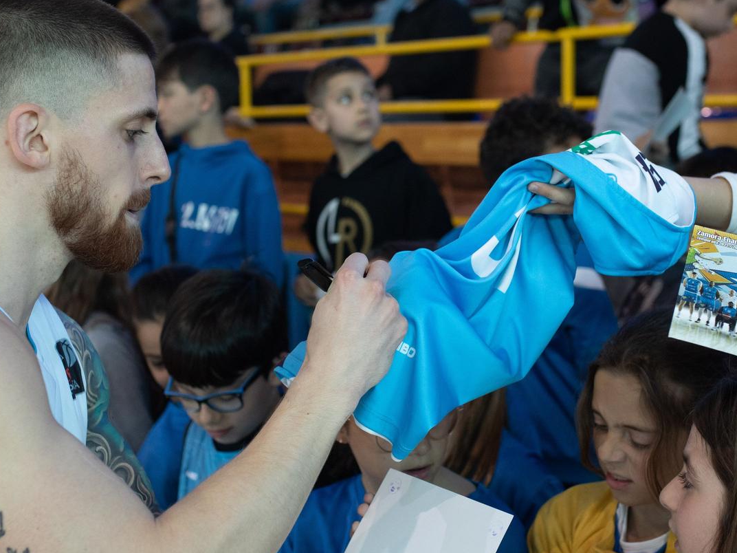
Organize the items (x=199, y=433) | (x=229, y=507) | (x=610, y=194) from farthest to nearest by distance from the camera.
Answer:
(x=199, y=433)
(x=610, y=194)
(x=229, y=507)

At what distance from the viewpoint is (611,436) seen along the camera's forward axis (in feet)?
5.80

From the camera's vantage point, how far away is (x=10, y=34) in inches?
56.8

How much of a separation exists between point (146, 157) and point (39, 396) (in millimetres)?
434

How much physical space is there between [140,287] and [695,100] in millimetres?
2060

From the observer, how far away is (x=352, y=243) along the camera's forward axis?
3.83m

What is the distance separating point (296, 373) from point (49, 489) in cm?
38

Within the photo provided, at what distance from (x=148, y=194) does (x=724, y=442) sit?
925 mm

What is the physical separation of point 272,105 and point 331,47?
1.40 m

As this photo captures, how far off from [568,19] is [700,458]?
13.9ft

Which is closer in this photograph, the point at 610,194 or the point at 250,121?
the point at 610,194

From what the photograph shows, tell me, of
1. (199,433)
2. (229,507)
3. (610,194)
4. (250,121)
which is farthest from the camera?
(250,121)

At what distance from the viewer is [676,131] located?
354 cm

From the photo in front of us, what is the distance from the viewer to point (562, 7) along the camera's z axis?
5259 millimetres

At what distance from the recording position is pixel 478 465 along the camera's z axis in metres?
2.15

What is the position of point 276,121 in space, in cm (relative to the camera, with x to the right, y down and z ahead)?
(-77, -130, 826)

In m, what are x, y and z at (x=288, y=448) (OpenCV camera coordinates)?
(-0.10, 0.22, 1.22)

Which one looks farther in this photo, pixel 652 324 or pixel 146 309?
pixel 146 309

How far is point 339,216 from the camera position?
12.8 ft

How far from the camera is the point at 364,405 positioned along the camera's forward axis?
52.8 inches

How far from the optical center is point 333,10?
9943 millimetres

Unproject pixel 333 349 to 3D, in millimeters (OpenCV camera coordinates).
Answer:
(-46, 95, 1275)

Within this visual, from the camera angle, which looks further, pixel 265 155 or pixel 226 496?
pixel 265 155
